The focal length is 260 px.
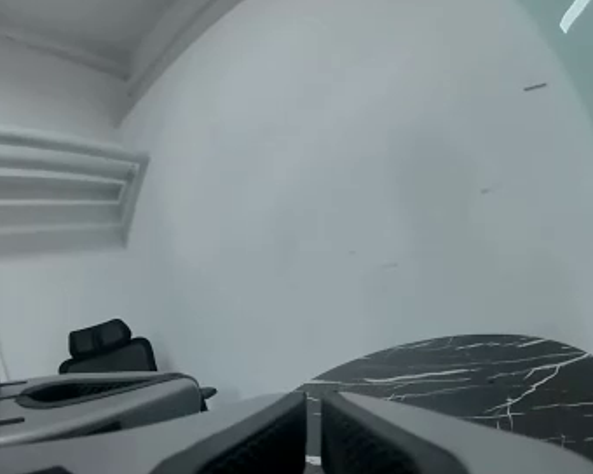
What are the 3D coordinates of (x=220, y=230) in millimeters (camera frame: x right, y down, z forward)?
(-362, -32, 1242)

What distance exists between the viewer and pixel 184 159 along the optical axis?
138.4cm

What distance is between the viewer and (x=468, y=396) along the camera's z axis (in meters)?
0.411

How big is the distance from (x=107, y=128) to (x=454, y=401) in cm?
256.9

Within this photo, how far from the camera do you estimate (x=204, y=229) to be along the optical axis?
4.270 ft

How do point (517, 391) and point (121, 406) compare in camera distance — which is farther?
point (517, 391)

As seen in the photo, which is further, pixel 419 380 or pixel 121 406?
pixel 419 380

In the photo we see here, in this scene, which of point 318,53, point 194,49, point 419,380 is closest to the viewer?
point 419,380

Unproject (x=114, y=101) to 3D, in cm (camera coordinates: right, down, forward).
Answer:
(-152.7, -116.4, 189.3)

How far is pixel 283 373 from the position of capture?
1.077 m

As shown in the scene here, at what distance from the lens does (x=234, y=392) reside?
1245mm

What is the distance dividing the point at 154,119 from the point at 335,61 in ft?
4.077

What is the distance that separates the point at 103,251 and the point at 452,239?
2050mm

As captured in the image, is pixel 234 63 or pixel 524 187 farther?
pixel 234 63

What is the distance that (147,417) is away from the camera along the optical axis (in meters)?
0.089

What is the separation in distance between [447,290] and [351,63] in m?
0.879

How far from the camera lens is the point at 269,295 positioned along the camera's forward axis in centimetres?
110.6

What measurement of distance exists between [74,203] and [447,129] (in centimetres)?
215.6

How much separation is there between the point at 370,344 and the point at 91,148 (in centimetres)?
175.0

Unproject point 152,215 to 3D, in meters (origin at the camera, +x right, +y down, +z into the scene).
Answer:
(-0.899, -0.149, 1.556)

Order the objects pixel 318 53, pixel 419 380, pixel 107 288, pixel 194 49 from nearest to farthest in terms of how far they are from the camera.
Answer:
pixel 419 380
pixel 318 53
pixel 194 49
pixel 107 288

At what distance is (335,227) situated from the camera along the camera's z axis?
0.948 meters

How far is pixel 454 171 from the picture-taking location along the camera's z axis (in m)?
0.742
